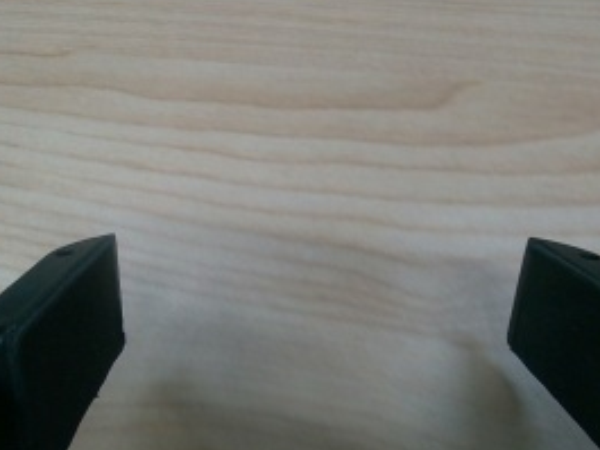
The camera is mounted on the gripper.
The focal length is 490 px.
1. Please determine whether the surface at (481, 396) is closer to the camera than the surface at (150, 123). True or false?
True.
2. Report the point-to-point distance between the surface at (57, 200) and the surface at (481, 396).
Close to 119 mm.
3. Next: depth of the surface at (16, 168) minus depth of the surface at (225, 283).
21 mm behind.
4. Compare the surface at (404, 408) with the surface at (57, 200): which one is closer to the camera?
The surface at (404, 408) is in front.
5. From the camera's point of view, is the surface at (270, 299) more than 200 mm away? True or false?
False.
